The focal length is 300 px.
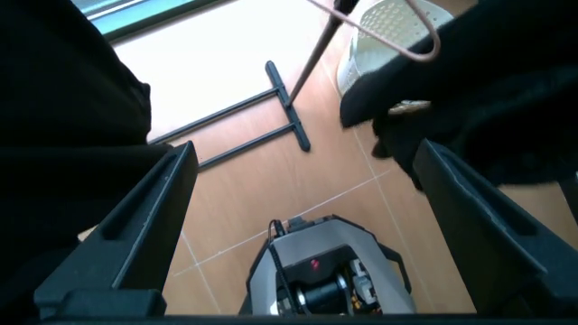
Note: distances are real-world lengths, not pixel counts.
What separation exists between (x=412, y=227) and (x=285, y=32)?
1.004m

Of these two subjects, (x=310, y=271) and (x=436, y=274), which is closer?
(x=310, y=271)

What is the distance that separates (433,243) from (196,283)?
103.7cm

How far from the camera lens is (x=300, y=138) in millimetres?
1203

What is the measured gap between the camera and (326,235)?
3.292ft

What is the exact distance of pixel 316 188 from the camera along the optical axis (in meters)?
1.242

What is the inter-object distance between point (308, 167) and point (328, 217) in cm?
26.9

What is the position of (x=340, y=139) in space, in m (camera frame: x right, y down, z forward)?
(0.235, -0.106, 1.251)

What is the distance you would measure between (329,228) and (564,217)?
4.208ft

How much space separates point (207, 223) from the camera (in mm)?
1202

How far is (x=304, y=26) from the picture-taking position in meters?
1.236

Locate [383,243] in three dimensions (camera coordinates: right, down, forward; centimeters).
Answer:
(42.4, 34.2, 127.3)

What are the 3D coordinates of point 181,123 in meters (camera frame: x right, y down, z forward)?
(-0.414, -0.165, 1.179)

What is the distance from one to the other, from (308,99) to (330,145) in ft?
0.699

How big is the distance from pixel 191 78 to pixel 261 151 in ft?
1.330

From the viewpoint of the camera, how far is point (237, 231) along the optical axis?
47.75 inches

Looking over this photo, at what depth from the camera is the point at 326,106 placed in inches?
48.76

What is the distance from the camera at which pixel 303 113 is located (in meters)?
1.226

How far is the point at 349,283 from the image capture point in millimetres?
1076
